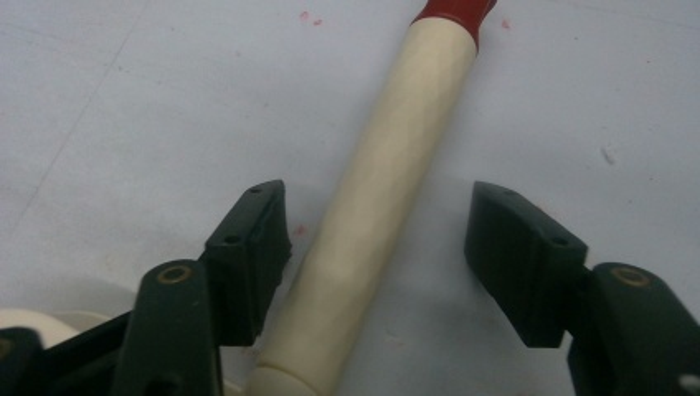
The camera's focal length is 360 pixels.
greater camera distance (the spot at pixel (121, 264), the spot at pixel (519, 281)) - the spot at pixel (121, 264)
the spot at pixel (519, 281)–the spot at pixel (144, 238) distance - 0.103 m
viewer distance to the spot at pixel (106, 342) - 0.060 m
est. distance the spot at pixel (486, 75) to the spot at pixel (121, 264) - 0.135 m
farther from lens, the spot at pixel (591, 317) or the spot at pixel (486, 75) - the spot at pixel (486, 75)
